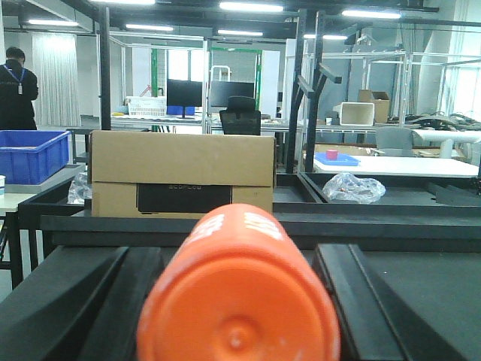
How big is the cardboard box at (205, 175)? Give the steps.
Actual size: about 45.0 cm
Edge pixels: (91, 173), (274, 177)
Size in pixels = sqrt((274 - 91)^2 + (177 - 173)^2) = 183 px
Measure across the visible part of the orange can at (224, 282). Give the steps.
Actual size: about 3.6 cm
Edge pixels: (157, 282), (320, 282)
Size in pixels = 320 - 157 = 163 px
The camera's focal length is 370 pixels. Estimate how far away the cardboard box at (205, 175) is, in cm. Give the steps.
Depth = focal length * actual size / size in pixels = 370 * 45.0 / 183 = 91.0 cm
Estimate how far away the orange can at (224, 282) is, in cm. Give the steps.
Depth = focal length * actual size / size in pixels = 370 * 3.6 / 163 = 8.2 cm
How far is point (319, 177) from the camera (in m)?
1.802
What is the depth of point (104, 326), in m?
0.075
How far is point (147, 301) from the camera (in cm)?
8.0
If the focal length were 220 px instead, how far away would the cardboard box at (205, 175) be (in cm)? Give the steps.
Depth = focal length * actual size / size in pixels = 220 * 45.0 / 183 = 54.1 cm
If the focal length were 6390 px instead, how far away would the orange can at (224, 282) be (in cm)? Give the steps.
Depth = focal length * actual size / size in pixels = 6390 * 3.6 / 163 = 141.1 cm
